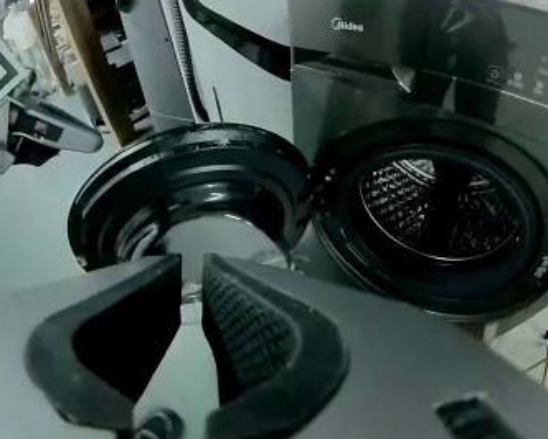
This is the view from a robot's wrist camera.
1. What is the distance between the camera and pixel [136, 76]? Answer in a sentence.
From where the picture was taken, pixel [136, 76] is about 54.3 inches away.
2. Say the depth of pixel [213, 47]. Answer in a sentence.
In this image, the depth of pixel [213, 47] is roughly 21.1 inches.
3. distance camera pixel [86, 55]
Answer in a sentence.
The depth at pixel [86, 55] is 35.6 inches.
